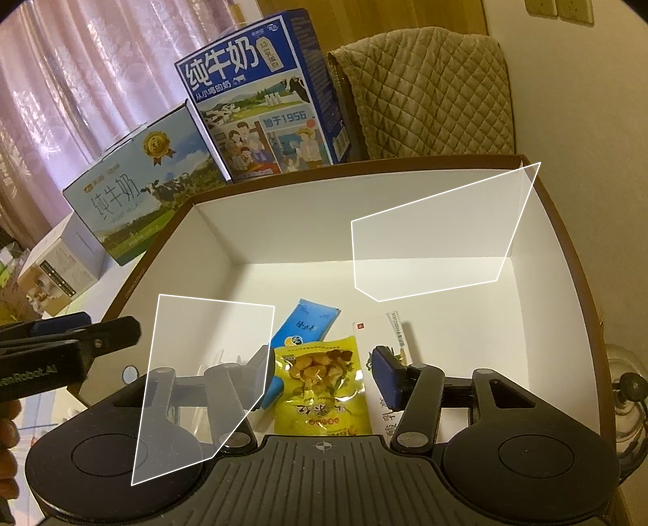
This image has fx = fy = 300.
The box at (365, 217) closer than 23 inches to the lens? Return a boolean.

True

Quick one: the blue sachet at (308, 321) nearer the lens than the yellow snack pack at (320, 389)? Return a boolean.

False

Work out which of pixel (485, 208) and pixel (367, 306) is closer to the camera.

Pixel (485, 208).

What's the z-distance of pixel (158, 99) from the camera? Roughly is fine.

Around 42 inches.

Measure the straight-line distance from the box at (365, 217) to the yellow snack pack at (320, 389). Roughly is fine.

Around 6 inches.

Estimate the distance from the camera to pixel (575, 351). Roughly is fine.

Around 4 inches.

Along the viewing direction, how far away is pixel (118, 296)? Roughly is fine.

Around 9 inches.

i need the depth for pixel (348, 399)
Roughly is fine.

Around 9 inches.

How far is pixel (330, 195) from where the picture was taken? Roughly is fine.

Around 11 inches.

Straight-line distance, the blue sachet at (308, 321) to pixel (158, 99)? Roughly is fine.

Around 55 inches.

